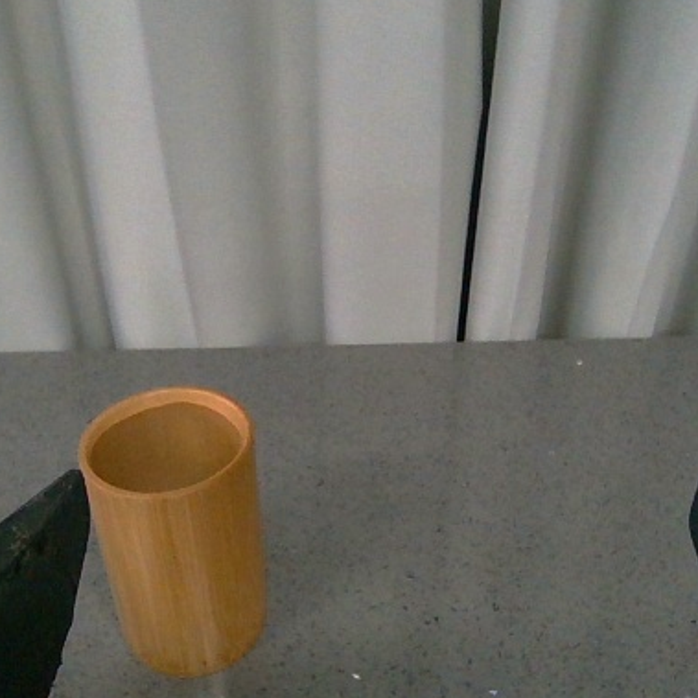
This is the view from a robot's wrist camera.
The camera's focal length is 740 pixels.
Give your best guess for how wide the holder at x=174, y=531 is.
about 7.4 cm
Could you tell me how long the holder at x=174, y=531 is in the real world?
about 14.7 cm
